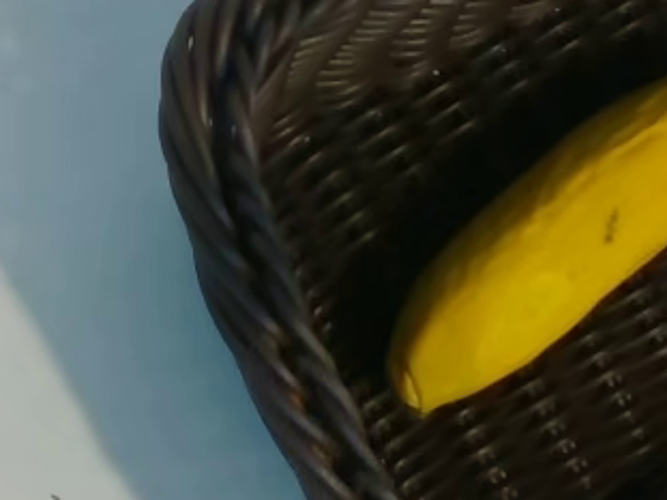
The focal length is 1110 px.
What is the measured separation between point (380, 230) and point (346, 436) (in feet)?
0.157

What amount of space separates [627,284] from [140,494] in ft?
0.278

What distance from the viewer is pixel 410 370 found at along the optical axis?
0.162 meters

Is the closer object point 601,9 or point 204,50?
point 204,50

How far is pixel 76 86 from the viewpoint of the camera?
0.172 metres

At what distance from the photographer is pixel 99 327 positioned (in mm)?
172

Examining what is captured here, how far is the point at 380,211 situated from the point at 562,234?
3.1 centimetres

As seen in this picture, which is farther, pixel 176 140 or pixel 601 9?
pixel 601 9

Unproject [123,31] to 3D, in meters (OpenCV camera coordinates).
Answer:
(-0.032, -0.034, 0.174)

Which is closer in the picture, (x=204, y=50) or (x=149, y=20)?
(x=204, y=50)

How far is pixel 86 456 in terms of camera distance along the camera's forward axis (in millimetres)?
171

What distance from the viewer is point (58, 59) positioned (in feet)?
0.562

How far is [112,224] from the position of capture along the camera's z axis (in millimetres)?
173

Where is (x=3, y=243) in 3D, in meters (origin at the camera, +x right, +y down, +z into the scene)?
(-0.049, -0.001, 0.168)

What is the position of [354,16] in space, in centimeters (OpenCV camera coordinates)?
(0.3, -3.0, 14.1)

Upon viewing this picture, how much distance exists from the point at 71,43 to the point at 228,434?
0.214 ft

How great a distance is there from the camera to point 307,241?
0.172 m

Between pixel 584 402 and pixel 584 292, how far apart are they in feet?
0.090

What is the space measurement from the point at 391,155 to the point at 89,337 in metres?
0.054

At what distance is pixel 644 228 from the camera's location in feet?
0.521

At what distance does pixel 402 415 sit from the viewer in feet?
0.572
